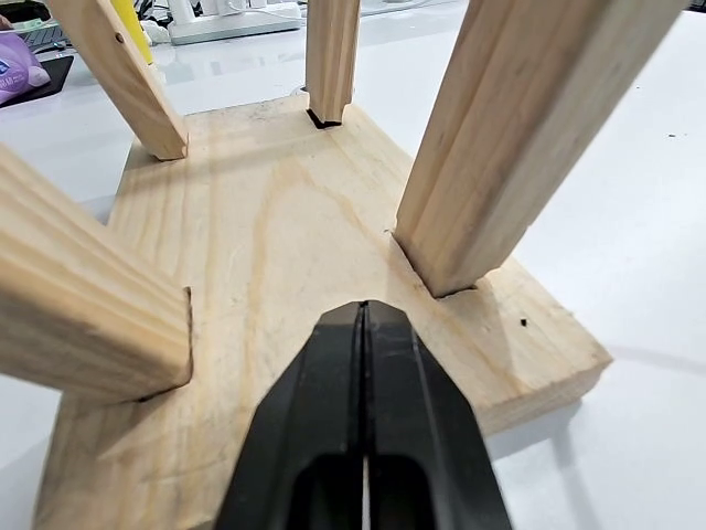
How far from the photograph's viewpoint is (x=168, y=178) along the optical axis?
0.173 meters

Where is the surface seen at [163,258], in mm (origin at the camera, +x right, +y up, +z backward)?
(-77, 12, -132)

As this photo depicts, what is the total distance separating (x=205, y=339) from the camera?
105mm

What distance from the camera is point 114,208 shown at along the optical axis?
160 millimetres

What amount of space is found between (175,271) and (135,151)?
12.3 cm

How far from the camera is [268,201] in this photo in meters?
0.151

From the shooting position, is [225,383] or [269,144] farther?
[269,144]

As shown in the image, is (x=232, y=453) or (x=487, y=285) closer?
(x=232, y=453)

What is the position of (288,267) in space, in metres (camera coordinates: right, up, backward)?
(-0.027, 0.008, -0.125)

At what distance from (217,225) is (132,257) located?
5.6 cm

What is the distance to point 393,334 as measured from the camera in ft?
0.250

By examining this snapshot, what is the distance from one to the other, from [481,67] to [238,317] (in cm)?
9.8

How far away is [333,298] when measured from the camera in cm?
11.4

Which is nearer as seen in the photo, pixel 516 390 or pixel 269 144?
pixel 516 390

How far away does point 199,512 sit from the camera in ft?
0.247

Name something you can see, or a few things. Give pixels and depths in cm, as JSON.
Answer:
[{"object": "seat board", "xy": [276, 221], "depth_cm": 14.2}]

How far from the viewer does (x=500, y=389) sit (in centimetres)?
9.1

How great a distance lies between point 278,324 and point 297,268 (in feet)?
0.082
